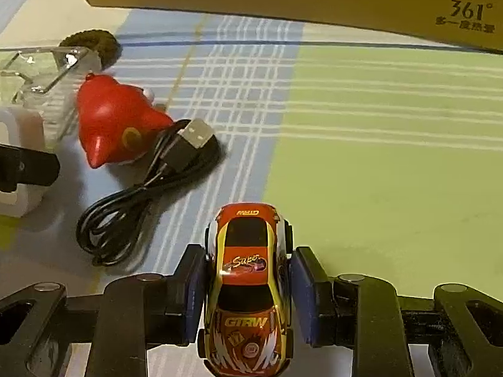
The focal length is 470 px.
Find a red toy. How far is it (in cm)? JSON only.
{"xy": [119, 123], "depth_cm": 23.7}
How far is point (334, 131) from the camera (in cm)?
24.9
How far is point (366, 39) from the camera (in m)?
0.283
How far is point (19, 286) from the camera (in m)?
0.231
